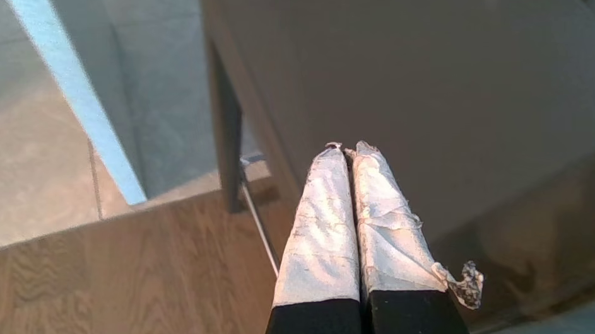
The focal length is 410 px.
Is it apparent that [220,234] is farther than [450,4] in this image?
Yes

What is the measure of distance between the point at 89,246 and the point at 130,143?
23.2cm

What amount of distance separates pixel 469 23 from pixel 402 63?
0.10 meters

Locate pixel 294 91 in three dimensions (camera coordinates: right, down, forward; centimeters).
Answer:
(-0.2, -6.5, 35.6)

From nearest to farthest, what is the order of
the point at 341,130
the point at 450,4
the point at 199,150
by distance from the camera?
the point at 341,130 → the point at 450,4 → the point at 199,150

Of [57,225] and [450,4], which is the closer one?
[450,4]

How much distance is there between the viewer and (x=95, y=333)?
2.532 feet

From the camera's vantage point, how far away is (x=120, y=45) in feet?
3.93

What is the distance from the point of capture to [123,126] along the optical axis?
0.86 m

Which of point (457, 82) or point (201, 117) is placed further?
point (201, 117)

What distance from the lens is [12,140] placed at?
990 mm

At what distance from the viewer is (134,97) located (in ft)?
3.60

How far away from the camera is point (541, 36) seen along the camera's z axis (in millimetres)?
425

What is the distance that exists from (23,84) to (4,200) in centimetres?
35.2

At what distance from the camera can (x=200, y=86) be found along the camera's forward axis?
3.737ft

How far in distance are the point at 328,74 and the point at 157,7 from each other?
111.7cm

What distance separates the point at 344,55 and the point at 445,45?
107 millimetres

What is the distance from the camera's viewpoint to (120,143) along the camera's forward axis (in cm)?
75.7

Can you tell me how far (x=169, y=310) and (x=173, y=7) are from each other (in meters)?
0.95

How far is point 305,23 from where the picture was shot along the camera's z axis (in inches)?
15.88

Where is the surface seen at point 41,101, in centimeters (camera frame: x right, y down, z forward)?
(-65.3, -16.8, 106.6)

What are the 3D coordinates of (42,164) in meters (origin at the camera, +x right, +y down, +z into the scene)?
(-0.592, -0.006, 0.964)

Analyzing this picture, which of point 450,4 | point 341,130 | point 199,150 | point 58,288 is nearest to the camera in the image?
point 341,130
